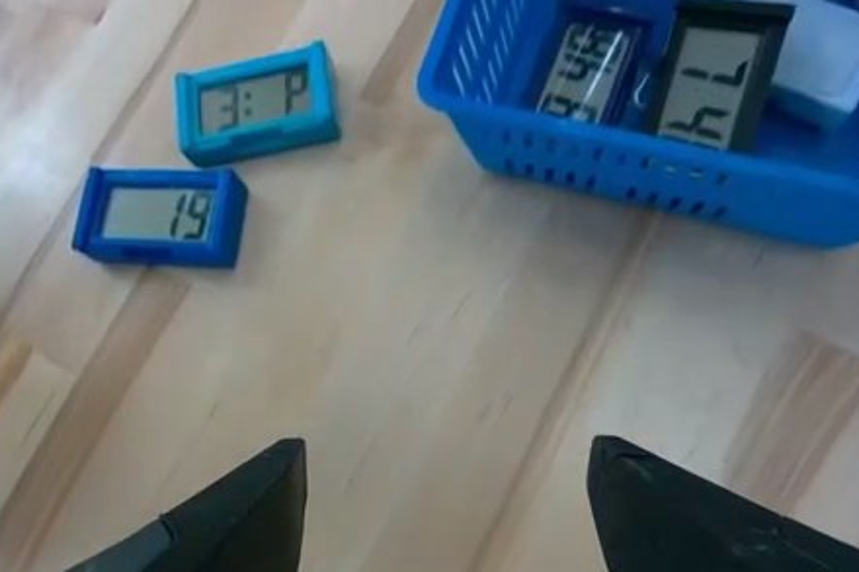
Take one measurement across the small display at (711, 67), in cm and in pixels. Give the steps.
True span: about 3.2 cm
Edge pixels: (668, 56), (770, 82)
Span in the image = sqrt((770 - 668)^2 + (82 - 56)^2) = 105 px
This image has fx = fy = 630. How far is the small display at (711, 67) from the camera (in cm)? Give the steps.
Distance from the camera = focal length * true span / span in the image = 630 * 3.2 / 105 = 19.2 cm
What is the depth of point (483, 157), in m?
0.221
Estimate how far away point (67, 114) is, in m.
0.276
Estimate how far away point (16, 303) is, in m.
0.260
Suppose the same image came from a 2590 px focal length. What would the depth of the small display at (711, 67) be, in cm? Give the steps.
Distance from the camera = focal length * true span / span in the image = 2590 * 3.2 / 105 = 78.9 cm
